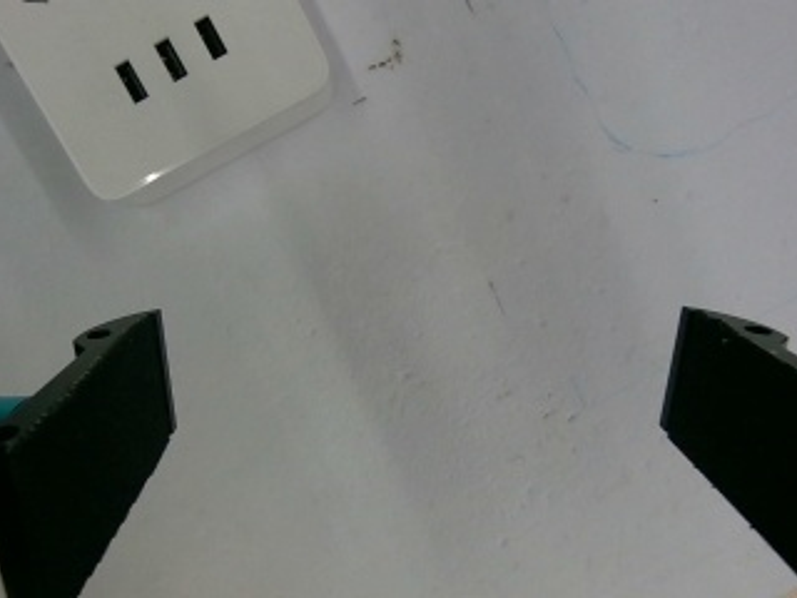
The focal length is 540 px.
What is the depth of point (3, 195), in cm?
19.5
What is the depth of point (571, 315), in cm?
20.9
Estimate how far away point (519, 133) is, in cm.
19.8
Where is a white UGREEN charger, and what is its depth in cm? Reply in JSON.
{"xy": [170, 80], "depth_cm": 16.4}
